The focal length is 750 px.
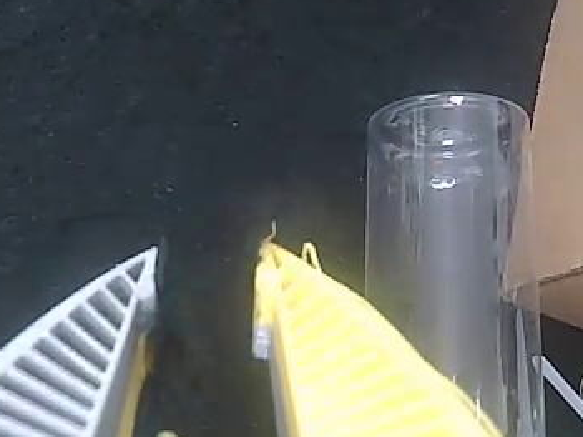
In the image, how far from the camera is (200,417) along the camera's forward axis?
7.37 inches

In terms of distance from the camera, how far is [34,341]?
10.6 centimetres

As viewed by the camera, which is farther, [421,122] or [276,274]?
[421,122]

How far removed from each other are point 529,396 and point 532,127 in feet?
0.30

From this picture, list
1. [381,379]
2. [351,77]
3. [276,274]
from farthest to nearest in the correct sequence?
[351,77] > [276,274] > [381,379]

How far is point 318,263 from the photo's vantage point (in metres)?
0.20

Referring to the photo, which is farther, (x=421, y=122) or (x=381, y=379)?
(x=421, y=122)

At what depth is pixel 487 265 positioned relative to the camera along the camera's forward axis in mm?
184

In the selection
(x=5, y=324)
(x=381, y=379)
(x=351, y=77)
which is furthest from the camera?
(x=351, y=77)

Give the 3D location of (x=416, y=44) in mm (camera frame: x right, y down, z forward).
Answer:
(39, -54, 233)

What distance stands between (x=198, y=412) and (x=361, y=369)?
0.297 feet

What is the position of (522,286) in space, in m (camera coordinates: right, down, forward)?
(0.055, 0.016, 0.186)

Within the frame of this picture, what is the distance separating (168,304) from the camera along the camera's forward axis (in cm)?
19.2

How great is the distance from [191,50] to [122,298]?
0.11 m

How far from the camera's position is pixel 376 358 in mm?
109

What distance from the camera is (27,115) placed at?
0.19 metres

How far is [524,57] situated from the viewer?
242 millimetres

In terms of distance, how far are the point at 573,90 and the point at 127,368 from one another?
0.16 meters

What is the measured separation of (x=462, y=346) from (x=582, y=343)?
0.199 ft

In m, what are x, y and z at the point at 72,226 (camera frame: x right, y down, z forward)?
(-0.056, 0.002, 0.190)

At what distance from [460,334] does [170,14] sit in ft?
0.39

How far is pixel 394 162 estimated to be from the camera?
0.641 ft

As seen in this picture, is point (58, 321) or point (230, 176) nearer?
point (58, 321)
